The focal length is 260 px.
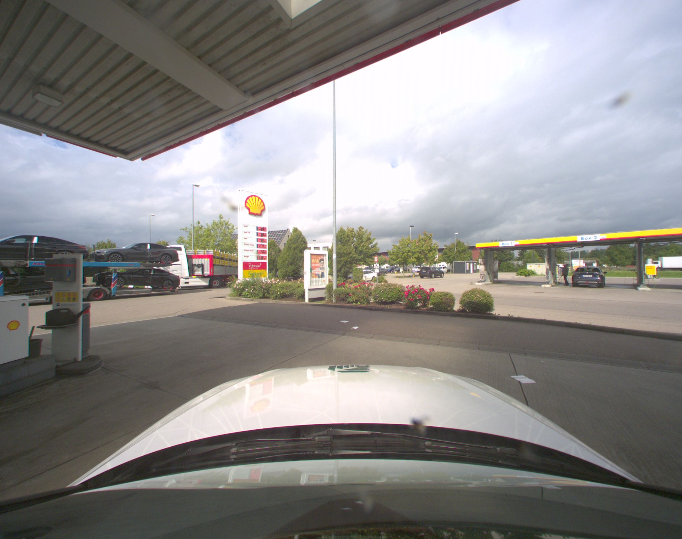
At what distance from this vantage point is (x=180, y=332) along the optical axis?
270 inches

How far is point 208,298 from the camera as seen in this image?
1664cm

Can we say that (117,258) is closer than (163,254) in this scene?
Yes

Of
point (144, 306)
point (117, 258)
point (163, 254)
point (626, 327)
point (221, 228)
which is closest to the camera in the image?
point (626, 327)

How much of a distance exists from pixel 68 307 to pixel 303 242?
30083mm

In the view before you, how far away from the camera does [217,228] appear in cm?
6080

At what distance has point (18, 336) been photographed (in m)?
3.36

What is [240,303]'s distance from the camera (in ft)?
43.8

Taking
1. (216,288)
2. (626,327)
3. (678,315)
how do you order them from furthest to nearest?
1. (216,288)
2. (678,315)
3. (626,327)

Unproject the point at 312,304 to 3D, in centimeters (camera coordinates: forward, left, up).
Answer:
(1177, 154, -164)

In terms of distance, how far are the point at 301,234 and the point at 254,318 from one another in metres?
26.2

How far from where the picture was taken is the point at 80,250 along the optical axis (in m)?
14.4

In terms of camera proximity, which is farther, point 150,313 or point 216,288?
point 216,288

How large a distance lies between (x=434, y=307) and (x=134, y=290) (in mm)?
18316

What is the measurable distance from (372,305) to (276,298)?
5.85 m

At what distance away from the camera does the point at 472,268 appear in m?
50.4

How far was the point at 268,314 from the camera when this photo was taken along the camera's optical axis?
948 cm

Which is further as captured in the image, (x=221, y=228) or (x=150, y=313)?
(x=221, y=228)

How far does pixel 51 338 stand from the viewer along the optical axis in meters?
4.02

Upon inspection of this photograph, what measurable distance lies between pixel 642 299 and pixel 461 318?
1185 cm

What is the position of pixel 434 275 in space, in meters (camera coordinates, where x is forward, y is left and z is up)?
(35.50, -12.36, -1.07)

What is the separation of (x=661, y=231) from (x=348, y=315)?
20.3 meters

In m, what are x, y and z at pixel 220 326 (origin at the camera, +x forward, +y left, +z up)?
(7.60, 3.74, -1.71)
